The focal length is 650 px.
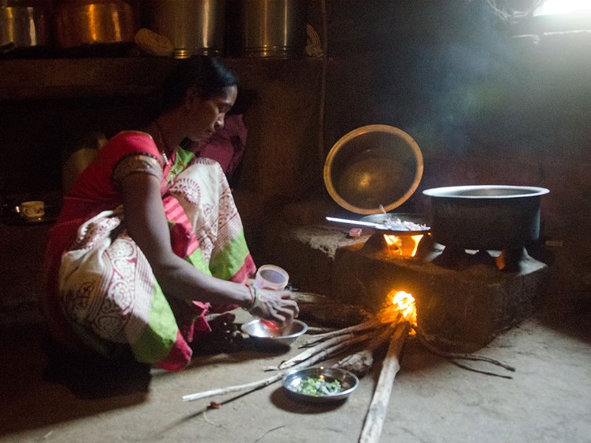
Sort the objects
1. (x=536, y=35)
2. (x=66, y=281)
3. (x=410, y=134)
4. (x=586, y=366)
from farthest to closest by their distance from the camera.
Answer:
(x=410, y=134) → (x=536, y=35) → (x=586, y=366) → (x=66, y=281)

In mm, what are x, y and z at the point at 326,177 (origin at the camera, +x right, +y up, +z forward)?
(187, 266, 3930)

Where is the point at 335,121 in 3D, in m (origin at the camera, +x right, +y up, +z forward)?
(0.28, 0.69, 4.50)

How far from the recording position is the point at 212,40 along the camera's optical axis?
4101mm

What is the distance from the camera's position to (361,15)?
14.2 feet

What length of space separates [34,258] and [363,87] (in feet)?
7.68

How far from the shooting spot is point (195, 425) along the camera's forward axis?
2.16 metres

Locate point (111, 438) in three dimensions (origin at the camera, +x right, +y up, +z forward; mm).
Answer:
(-587, -694, 2074)

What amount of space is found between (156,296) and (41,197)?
8.01 ft

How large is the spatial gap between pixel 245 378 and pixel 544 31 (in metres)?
2.42

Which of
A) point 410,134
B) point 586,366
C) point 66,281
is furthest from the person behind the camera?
point 410,134

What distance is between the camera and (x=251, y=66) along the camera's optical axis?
13.3 feet

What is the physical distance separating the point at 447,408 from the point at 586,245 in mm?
1533

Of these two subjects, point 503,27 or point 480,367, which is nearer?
point 480,367

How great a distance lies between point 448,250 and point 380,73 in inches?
66.3

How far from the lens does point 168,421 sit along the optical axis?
2.19 metres

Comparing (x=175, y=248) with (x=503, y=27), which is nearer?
(x=175, y=248)

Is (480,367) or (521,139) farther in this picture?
(521,139)

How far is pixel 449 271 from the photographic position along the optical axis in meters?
2.93

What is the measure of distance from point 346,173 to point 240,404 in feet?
6.81

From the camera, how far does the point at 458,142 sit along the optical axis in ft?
13.0

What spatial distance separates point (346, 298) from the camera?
341 centimetres

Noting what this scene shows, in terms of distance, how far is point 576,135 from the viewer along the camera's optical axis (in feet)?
11.3
